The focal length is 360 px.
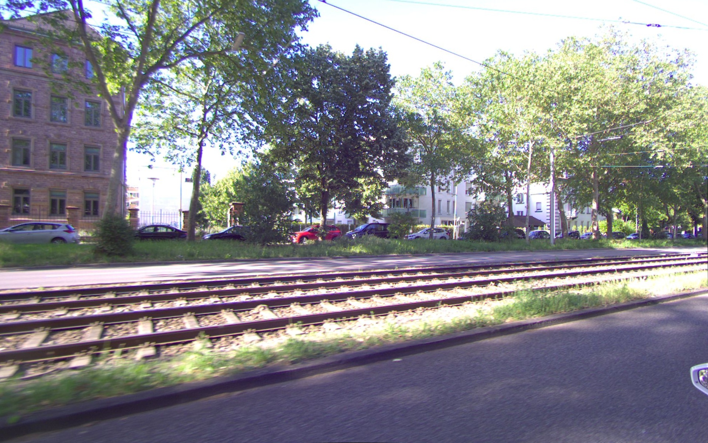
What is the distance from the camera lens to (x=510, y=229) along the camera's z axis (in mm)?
31412

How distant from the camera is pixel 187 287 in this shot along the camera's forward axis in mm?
8914

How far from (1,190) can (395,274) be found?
114ft

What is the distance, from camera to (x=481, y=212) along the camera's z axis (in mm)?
32471

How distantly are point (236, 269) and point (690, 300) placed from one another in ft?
38.0

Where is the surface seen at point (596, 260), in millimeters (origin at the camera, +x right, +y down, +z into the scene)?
(10840, 1591, 16401)

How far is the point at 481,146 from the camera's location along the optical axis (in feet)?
102

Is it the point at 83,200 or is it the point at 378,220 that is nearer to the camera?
the point at 83,200

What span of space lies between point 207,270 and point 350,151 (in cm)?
1518

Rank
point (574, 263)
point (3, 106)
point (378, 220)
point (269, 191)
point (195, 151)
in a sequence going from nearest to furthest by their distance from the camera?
point (574, 263) → point (269, 191) → point (195, 151) → point (3, 106) → point (378, 220)

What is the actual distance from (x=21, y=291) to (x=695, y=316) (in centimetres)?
1260

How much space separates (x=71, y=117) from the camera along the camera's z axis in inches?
1220

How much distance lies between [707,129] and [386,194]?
3861 cm

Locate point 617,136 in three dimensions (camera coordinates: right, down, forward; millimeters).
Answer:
(28316, -9160, 39343)

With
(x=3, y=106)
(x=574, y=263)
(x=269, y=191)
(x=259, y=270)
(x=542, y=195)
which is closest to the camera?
(x=259, y=270)

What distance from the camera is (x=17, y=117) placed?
2920 centimetres

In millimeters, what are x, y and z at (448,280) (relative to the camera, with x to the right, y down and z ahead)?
(2393, 1389, 9442)

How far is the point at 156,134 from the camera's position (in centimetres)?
1985

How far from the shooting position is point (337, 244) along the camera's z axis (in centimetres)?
2221

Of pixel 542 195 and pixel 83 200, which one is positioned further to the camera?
pixel 542 195

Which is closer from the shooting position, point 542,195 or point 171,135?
point 171,135

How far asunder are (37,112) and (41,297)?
104ft

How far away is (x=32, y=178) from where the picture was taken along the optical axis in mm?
29668
